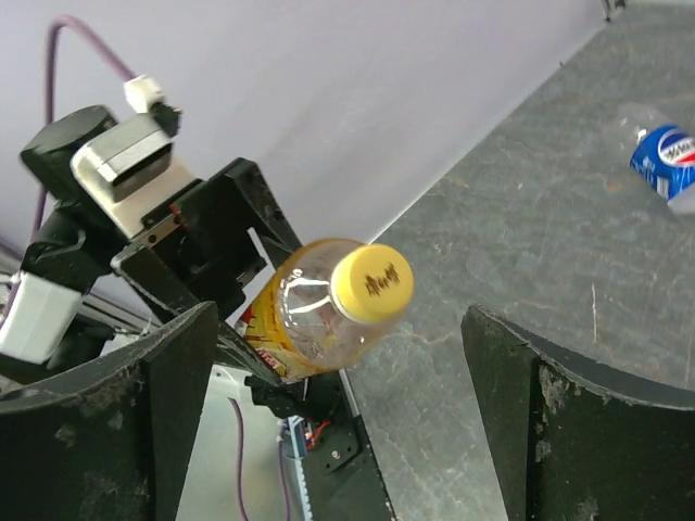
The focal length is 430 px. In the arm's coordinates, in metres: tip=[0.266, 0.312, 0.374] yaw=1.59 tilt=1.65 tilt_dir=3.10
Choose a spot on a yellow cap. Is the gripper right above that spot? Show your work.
Yellow cap: pixel (373, 284)
Spot straight below the gripper: (625, 517)
Offset right in the image ≈ 0.007 m (measured in the arm's xy plane; from this camera angle, the point appears left of the landing spot)
Offset up in the image ≈ 0.017 m
Image right, in the arm's axes = (cos(yaw), sin(yaw)) = (cos(1.59), sin(1.59)) = (-0.019, 1.000)
Image up, in the arm's axes = (-sin(yaw), cos(yaw)) = (-1.000, -0.019)
Move = offset right · image right + offset up · image up = 0.007 · (-0.019, 1.000) + 0.017 · (-1.000, -0.019) = (-0.017, 0.007) m
Target = tip + move = (0.266, 0.312) + (-0.017, 0.007) = (0.249, 0.319) m
Length of the move = √((-0.017)² + 0.007²) = 0.018 m
Lined up (within 0.02 m)? 0.018 < 0.02, so yes
